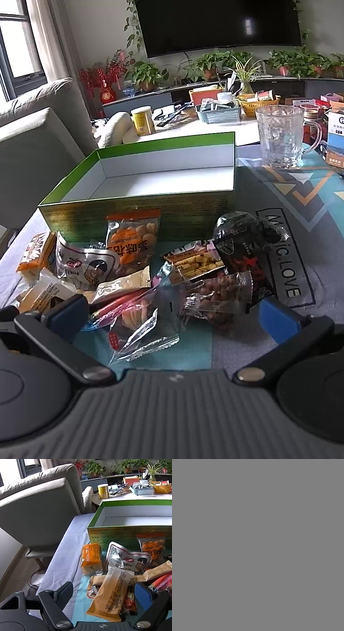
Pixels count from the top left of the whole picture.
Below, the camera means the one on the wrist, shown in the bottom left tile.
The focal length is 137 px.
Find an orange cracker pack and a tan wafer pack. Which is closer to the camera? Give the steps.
Orange cracker pack: pixel (91, 557), depth ≈ 29.1 cm
Tan wafer pack: pixel (112, 592), depth ≈ 20.7 cm
Depths: 20.7 < 29.1
Closer to the camera: tan wafer pack
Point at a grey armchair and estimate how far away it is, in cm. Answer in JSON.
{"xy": [37, 506], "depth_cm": 63.9}
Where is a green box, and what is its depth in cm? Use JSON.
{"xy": [121, 536], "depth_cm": 33.0}
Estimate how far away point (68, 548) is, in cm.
39.7
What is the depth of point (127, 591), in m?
0.238
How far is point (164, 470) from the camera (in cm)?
212.6
